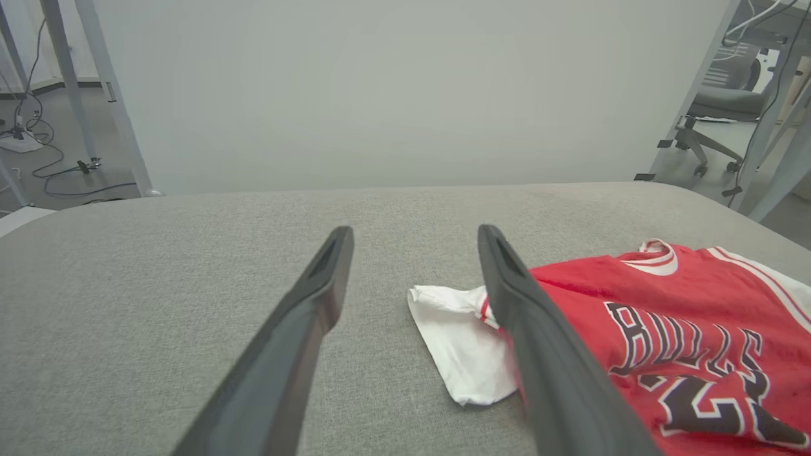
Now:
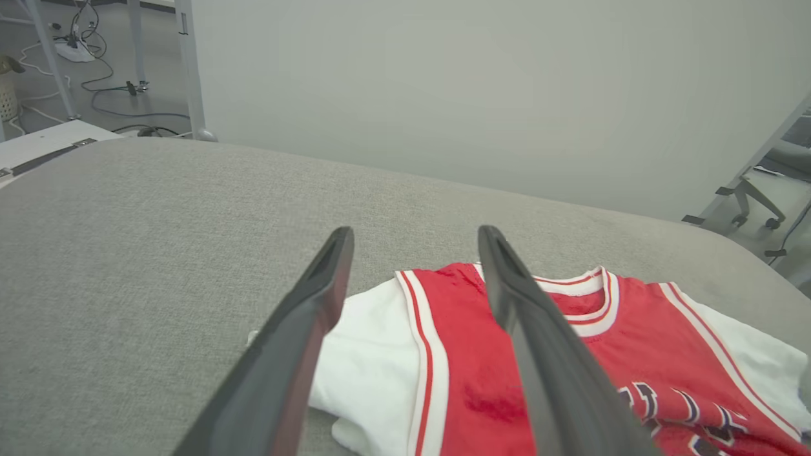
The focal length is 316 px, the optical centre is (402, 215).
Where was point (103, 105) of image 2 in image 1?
[56, 189]
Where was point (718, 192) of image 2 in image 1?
[659, 145]
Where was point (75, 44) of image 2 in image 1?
[20, 136]
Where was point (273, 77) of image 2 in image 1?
[208, 125]
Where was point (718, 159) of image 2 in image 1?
[648, 115]
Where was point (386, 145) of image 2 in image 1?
[333, 168]
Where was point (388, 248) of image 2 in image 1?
hidden
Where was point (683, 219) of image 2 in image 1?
[635, 178]
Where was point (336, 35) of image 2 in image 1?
[259, 74]
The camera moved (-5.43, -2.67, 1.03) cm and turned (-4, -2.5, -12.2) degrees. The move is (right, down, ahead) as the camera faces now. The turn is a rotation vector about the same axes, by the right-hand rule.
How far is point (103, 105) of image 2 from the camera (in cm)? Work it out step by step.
In image 1: (56, 189)
Lens distortion: too large to triangulate
Estimated depth ~ 110.3 cm
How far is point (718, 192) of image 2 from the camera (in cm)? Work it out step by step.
In image 1: (659, 145)
Lens distortion: too large to triangulate
Estimated depth ~ 72.6 cm
